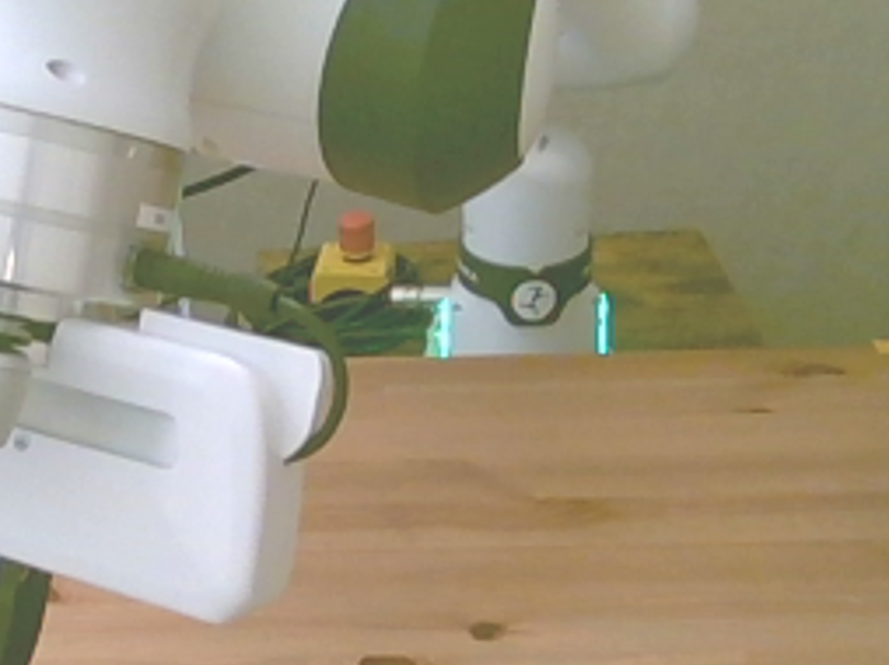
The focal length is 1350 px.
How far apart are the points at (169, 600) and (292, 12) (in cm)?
18.0
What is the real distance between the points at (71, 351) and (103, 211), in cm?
3.9
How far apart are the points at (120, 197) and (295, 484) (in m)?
0.092
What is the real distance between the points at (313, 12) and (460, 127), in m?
0.056
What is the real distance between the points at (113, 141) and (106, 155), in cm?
0.4
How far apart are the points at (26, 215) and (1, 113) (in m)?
0.026
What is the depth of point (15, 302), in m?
0.371
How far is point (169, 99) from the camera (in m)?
0.372
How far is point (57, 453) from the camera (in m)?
0.377
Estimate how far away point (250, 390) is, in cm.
35.6
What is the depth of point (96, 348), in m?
0.370
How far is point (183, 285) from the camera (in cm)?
37.3
